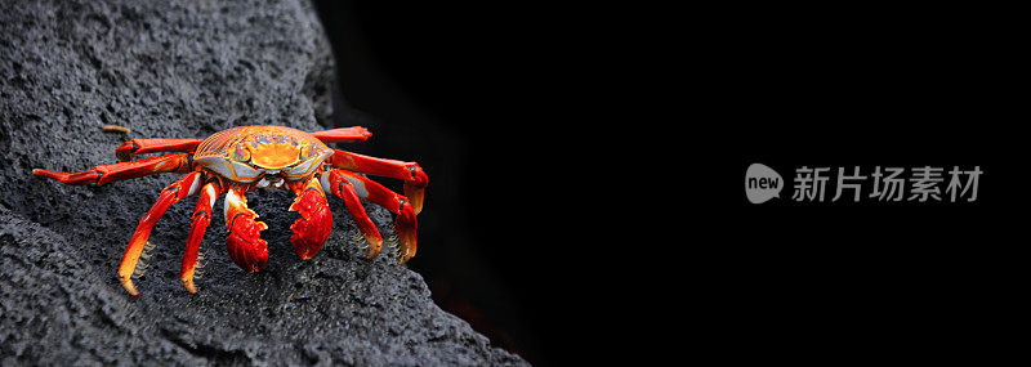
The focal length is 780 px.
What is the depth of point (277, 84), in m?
0.559
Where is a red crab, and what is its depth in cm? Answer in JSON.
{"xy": [253, 171], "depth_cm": 39.4}
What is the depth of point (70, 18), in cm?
52.2
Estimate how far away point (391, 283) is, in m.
0.411
